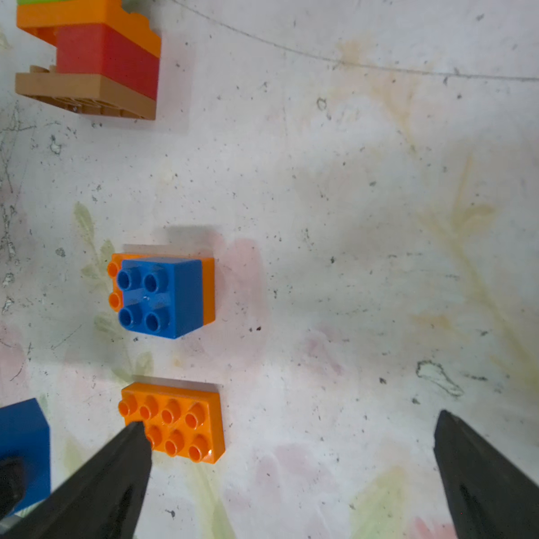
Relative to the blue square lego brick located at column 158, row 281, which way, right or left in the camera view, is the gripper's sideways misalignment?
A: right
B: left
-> A
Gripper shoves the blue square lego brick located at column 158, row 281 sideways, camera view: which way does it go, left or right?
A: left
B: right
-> A
